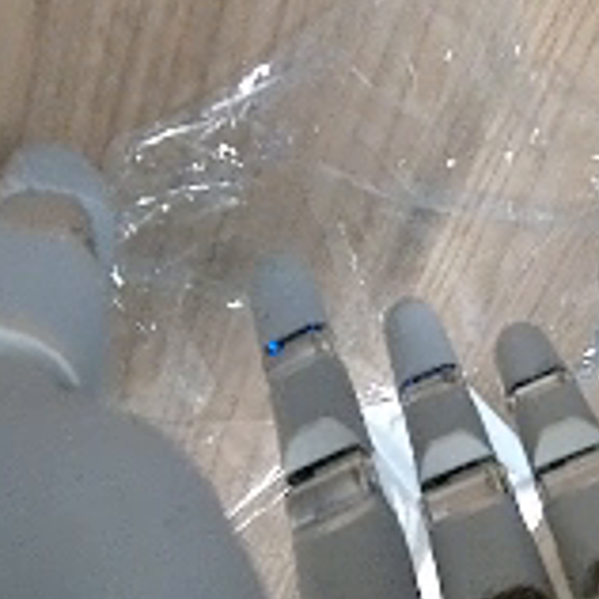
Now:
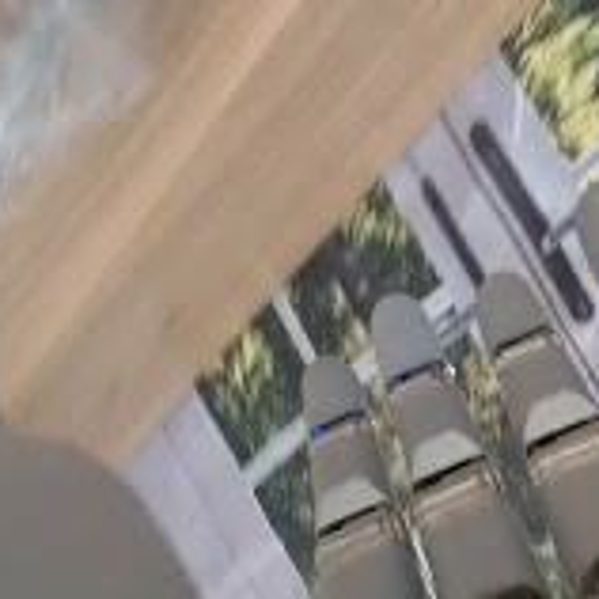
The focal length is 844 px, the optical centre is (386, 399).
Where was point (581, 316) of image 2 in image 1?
out of view
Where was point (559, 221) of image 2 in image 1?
out of view
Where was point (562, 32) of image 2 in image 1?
out of view
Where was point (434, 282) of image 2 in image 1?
out of view
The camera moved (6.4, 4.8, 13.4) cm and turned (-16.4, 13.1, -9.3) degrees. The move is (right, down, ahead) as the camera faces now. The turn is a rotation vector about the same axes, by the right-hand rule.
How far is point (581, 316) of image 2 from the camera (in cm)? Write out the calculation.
Same point in image 1: out of view, so can't triangulate
Depth ≈ 46.3 cm
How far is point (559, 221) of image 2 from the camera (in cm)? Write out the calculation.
Same point in image 1: out of view, so can't triangulate
Depth ≈ 46.8 cm
